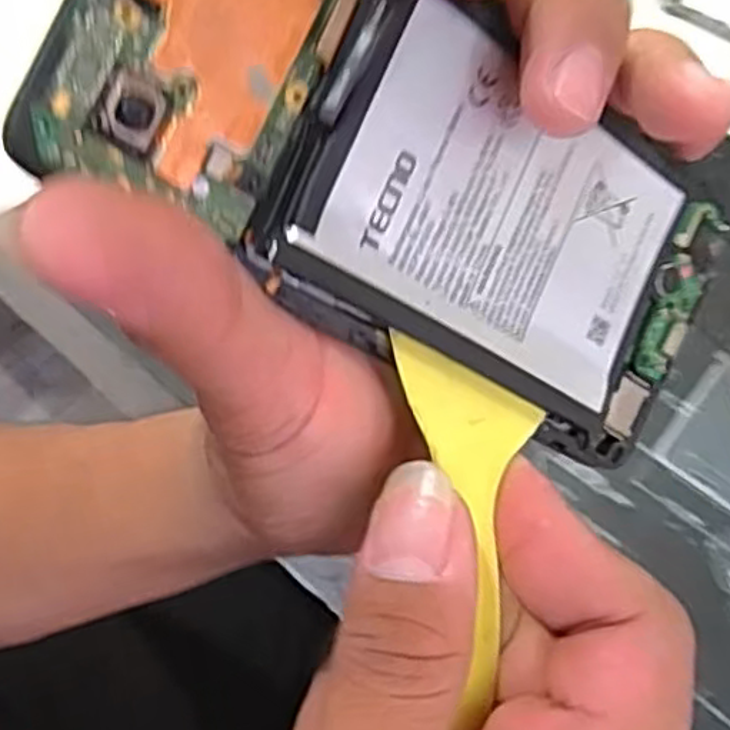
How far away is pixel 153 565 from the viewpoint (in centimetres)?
24.4

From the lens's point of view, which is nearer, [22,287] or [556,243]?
[556,243]

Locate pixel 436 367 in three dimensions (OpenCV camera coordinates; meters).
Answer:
(0.014, 0.000, 0.172)

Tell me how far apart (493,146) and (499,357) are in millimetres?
43

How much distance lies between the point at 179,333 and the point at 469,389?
0.075 meters

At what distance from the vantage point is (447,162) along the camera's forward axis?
0.159m

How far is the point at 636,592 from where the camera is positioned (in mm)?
167

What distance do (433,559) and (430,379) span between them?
3.5cm

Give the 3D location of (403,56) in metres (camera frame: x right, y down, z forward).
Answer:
(0.007, -0.057, 0.150)

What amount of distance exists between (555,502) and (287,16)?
0.108 meters

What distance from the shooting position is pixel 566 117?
154mm

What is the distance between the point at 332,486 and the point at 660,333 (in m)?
0.091

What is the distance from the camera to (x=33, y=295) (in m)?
0.552

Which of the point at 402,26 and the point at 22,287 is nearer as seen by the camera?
the point at 402,26

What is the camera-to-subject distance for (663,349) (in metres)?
0.210

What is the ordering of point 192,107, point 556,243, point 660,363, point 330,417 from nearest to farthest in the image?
point 192,107 → point 330,417 → point 556,243 → point 660,363

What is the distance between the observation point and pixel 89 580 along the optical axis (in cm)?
26.0

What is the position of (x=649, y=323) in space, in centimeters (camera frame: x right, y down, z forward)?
(6.6, -1.1, 20.6)

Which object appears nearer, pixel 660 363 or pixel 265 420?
pixel 265 420

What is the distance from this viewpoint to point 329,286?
152 mm

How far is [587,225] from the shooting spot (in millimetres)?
184

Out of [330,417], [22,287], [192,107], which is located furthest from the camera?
[22,287]

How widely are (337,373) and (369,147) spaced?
0.042 m
